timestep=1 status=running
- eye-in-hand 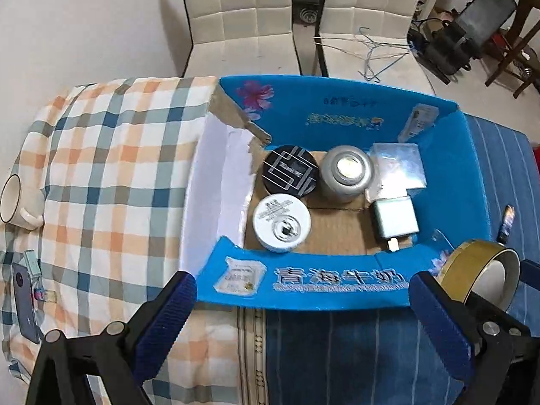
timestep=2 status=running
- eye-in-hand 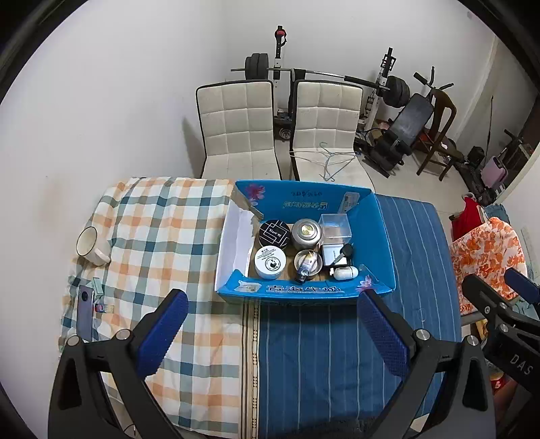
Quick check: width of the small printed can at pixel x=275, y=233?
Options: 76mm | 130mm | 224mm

76mm

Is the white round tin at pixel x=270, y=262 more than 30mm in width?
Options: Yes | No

Yes

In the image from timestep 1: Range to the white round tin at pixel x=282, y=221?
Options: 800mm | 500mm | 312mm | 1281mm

312mm

